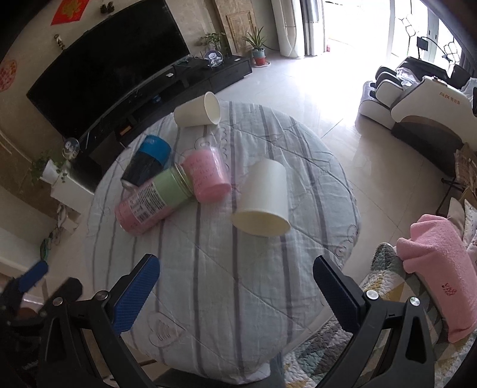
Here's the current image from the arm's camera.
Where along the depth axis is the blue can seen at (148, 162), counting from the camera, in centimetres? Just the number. 30.9
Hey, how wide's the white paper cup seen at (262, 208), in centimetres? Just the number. 5.9
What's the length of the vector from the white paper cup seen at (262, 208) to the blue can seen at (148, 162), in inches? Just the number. 9.3
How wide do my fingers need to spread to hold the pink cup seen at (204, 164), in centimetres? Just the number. 5.2
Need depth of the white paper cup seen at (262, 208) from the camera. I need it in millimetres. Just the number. 197
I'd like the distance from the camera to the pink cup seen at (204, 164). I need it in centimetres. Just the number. 26.3
